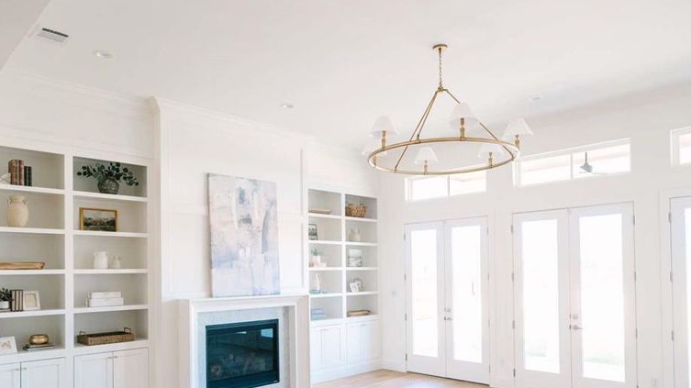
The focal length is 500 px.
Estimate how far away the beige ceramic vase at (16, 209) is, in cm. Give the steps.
Endpoints: (17, 195), (17, 227)
Real size ~ 28.8 cm
Size in pixels = 227 - 195 = 32 px
Depth = focal length * real size / size in pixels = 500 * 28.8 / 32 = 450.0 cm
